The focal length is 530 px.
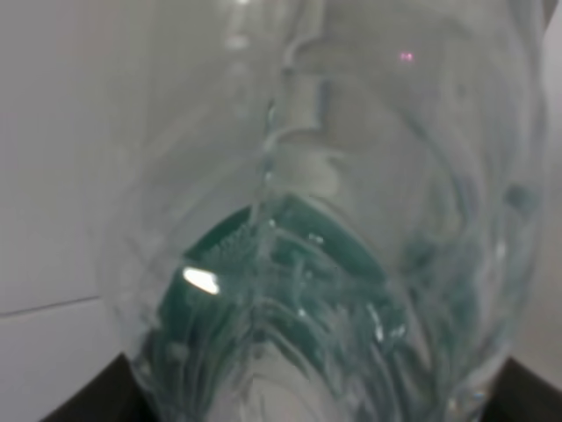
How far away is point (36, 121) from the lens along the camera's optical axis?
231 millimetres

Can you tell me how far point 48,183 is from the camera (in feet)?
0.802

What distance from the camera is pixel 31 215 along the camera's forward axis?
25.2 cm

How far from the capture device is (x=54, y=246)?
0.260 metres

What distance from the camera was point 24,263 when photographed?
0.859 ft

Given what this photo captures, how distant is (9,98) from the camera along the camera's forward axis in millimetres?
223

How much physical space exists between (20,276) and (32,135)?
7.5 cm

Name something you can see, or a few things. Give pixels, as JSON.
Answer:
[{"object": "clear plastic bottle", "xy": [325, 176]}]

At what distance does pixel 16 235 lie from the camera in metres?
0.255

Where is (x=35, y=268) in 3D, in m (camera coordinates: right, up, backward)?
(-0.123, -0.027, -0.264)

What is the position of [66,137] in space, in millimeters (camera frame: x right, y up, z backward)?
(-96, 34, -235)

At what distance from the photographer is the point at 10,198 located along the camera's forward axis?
24.6cm
